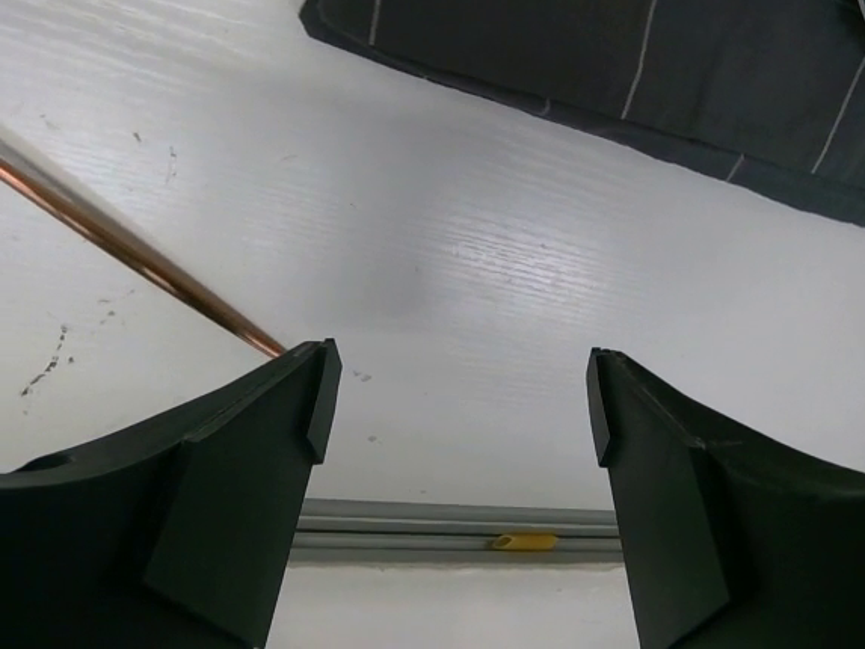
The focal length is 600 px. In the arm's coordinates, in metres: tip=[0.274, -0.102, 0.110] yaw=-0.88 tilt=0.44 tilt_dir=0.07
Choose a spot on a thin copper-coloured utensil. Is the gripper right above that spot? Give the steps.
Thin copper-coloured utensil: pixel (21, 172)
Going straight down, the gripper lands at: (402, 210)
Offset right in the image ≈ -0.124 m
Offset up in the image ≈ 0.026 m
Image right, in the arm's axes = (cos(yaw), sin(yaw)) = (cos(-0.88), sin(-0.88)) = (0.637, -0.771)
Image up, in the arm's axes = (-sin(yaw), cos(yaw)) = (0.771, 0.637)
Move = offset right × image right + offset up × image up = -0.124 × (0.637, -0.771) + 0.026 × (0.771, 0.637) = (-0.059, 0.112) m
Target = tip + move = (0.274, -0.102) + (-0.059, 0.112) = (0.215, 0.010) m
Length of the move = √((-0.059)² + 0.112²) = 0.127 m
Lined up (within 0.02 m)? 0.127 ≥ 0.02, so no
